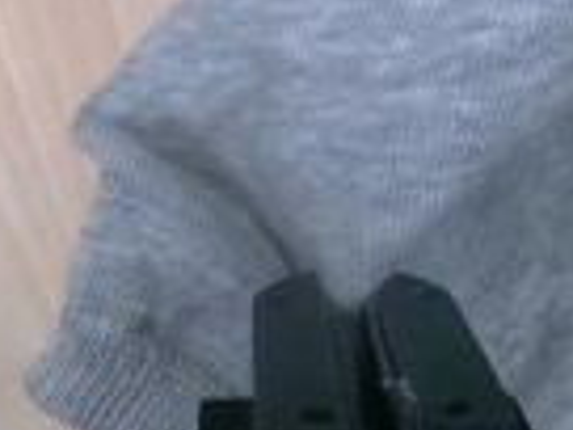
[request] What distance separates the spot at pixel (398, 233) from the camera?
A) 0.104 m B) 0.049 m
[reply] A
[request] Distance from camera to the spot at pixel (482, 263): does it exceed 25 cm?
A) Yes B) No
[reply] B
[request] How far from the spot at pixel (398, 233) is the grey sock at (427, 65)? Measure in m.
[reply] 0.019 m
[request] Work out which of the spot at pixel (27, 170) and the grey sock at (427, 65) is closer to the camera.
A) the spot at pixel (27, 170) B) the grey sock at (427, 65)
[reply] B
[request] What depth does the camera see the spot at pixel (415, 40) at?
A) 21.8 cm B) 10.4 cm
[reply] B
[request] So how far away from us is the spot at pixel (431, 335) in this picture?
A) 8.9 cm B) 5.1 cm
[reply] A
